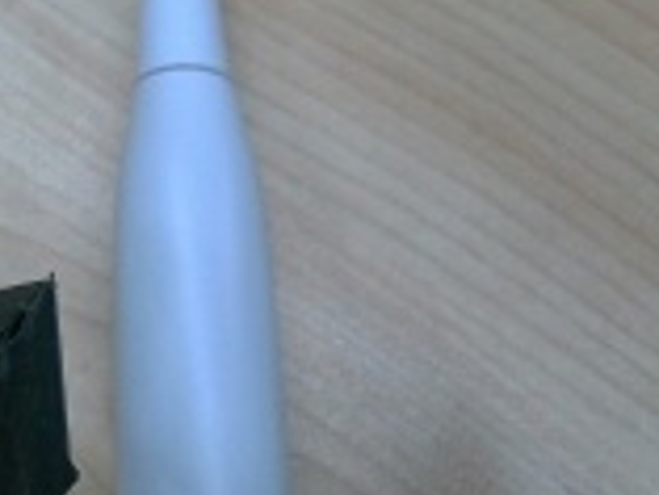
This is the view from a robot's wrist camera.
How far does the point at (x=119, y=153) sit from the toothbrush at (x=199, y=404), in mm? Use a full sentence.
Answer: The distance separating the toothbrush at (x=199, y=404) and the point at (x=119, y=153) is roughly 50 mm.
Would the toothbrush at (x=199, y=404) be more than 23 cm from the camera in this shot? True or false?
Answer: false
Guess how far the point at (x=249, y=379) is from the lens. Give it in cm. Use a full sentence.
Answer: The range from the camera to the point at (x=249, y=379) is 13 cm.
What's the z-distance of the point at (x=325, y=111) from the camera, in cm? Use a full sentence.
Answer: From the viewpoint of this photo, the point at (x=325, y=111) is 16 cm away.
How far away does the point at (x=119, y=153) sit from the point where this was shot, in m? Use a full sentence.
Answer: From the viewpoint of this photo, the point at (x=119, y=153) is 0.16 m away.
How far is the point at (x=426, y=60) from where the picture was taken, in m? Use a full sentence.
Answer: The camera is separated from the point at (x=426, y=60) by 0.17 m.
